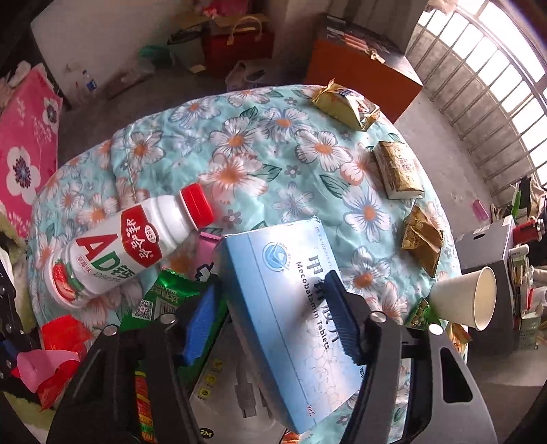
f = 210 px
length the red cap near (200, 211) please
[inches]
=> 1.6 in
